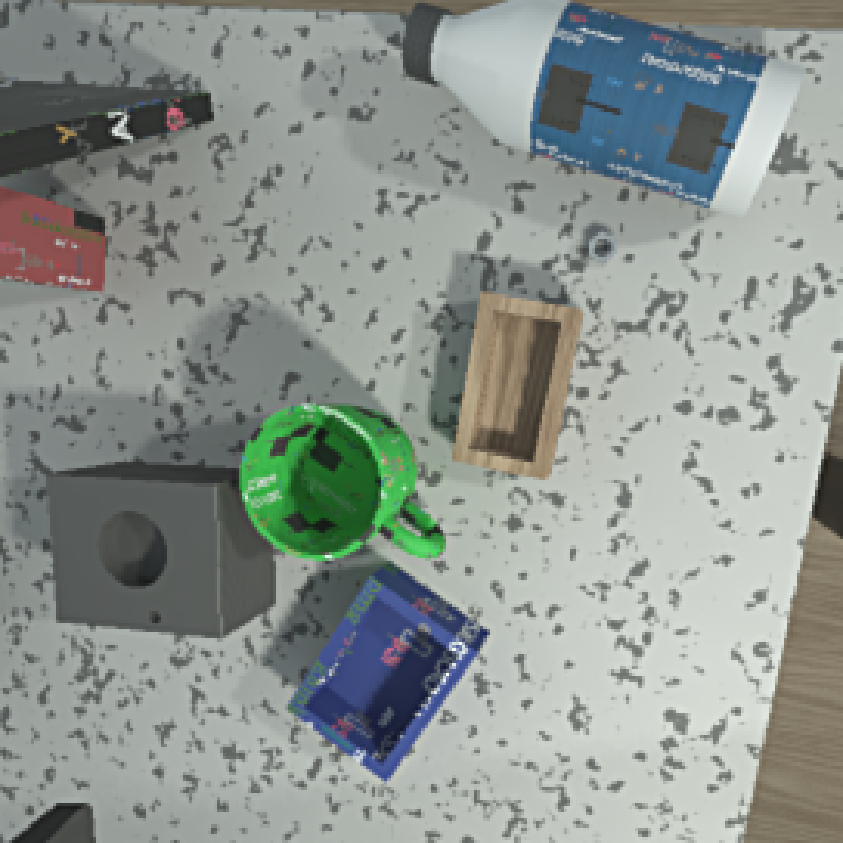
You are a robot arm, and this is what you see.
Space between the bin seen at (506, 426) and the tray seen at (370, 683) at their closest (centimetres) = 7.3
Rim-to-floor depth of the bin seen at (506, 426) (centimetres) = 1.9
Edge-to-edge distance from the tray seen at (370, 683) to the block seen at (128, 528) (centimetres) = 4.2
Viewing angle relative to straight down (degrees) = 16
